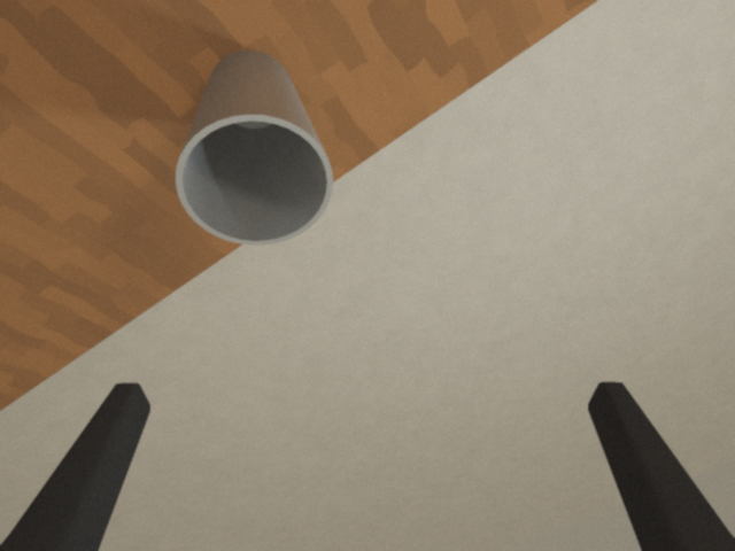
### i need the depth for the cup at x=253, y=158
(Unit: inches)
12.0 inches

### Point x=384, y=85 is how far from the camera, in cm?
32.5 centimetres

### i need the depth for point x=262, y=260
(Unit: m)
1.439 metres

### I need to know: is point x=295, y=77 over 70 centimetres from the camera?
no

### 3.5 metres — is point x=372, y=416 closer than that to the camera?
yes

